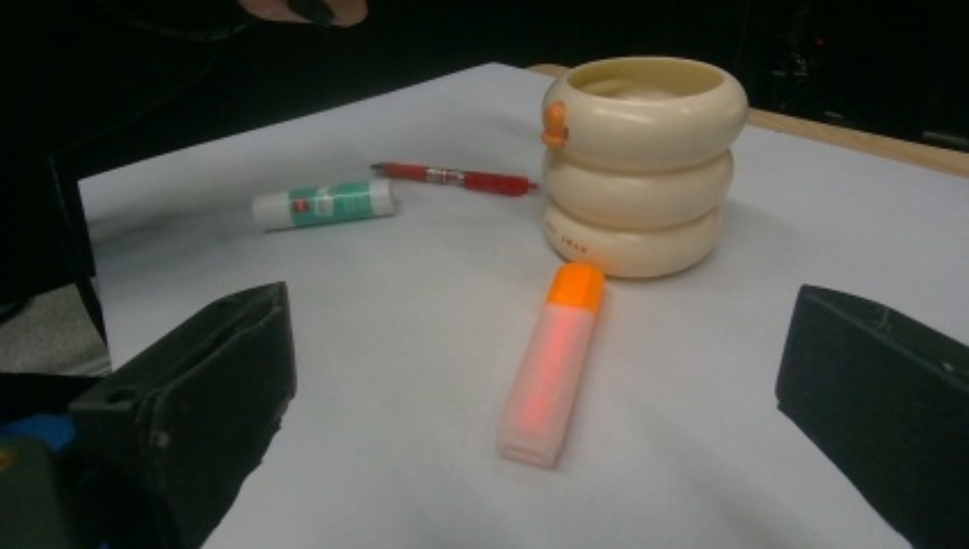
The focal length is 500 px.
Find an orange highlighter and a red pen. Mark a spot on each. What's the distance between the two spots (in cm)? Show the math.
Orange highlighter: pixel (533, 428), depth ≈ 18.8 cm
Red pen: pixel (513, 186), depth ≈ 36.7 cm
Offset across the image ≈ 12.3 cm
Depth offset = 36.7 - 18.8 = 17.9 cm
Straight-line distance = sqrt(offset across the image^2 + depth offset^2) = sqrt(12.3^2 + 17.9^2) = 21.7 cm
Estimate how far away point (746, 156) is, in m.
0.389
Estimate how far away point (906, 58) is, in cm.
144.0
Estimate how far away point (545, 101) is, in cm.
26.0
